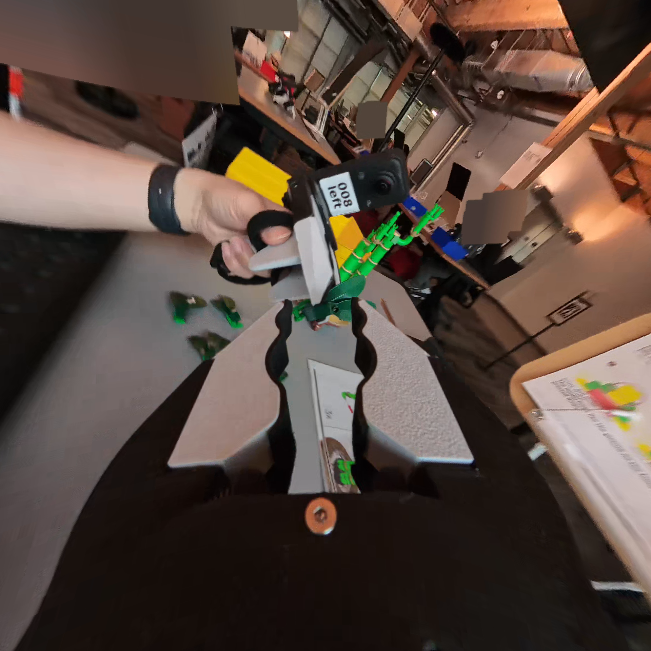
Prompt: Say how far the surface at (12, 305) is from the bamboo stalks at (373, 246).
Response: In the real scene, the surface at (12, 305) and the bamboo stalks at (373, 246) are separated by 13.9 inches, point to point.

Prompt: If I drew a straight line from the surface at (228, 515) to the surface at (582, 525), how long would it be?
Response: The distance separating the surface at (228, 515) and the surface at (582, 525) is roughly 124.4 inches.

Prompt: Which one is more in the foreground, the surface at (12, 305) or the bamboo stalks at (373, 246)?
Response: The nearer to the camera, of the surface at (12, 305) and the bamboo stalks at (373, 246), is the surface at (12, 305).

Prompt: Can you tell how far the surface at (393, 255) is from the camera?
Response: Measured from the camera, the surface at (393, 255) is 141.9 inches away.

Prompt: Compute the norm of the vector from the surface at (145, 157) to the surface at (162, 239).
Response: The 3D distance between the surface at (145, 157) and the surface at (162, 239) comes to 9.7 inches.

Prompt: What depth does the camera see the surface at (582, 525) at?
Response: The z-distance from the camera to the surface at (582, 525) is 80.9 inches.

